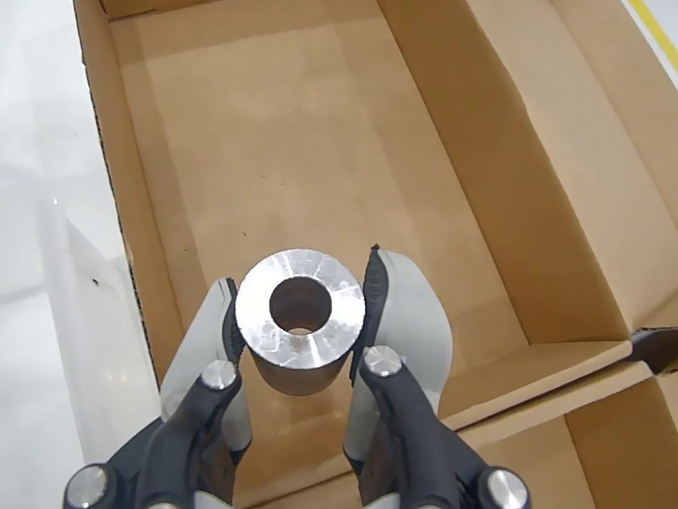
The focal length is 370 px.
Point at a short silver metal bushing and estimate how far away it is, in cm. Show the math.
Location: (326, 344)
Endpoints: (237, 293), (353, 346)
Apparent size = √((353 − 237)² + (346 − 293)²) = 128 px
Real size ≈ 3.7 cm
Depth = focal length × real size / apparent size = 370 × 3.7 / 128 = 10.7 cm
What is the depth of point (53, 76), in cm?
24.3
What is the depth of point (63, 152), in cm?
23.2
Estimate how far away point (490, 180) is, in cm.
22.4
